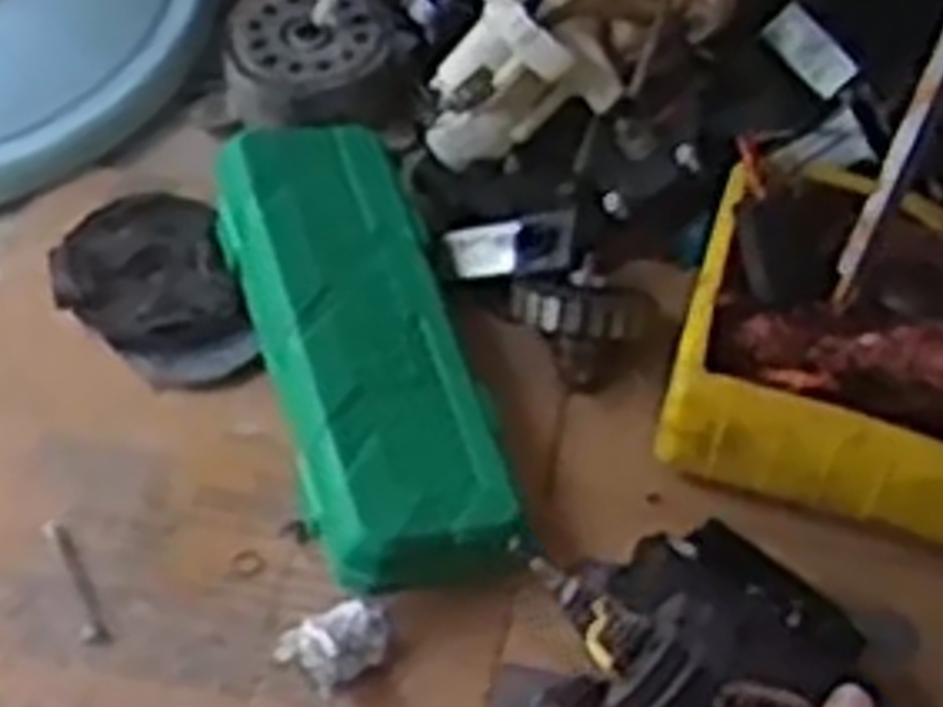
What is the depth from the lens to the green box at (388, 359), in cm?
99.2
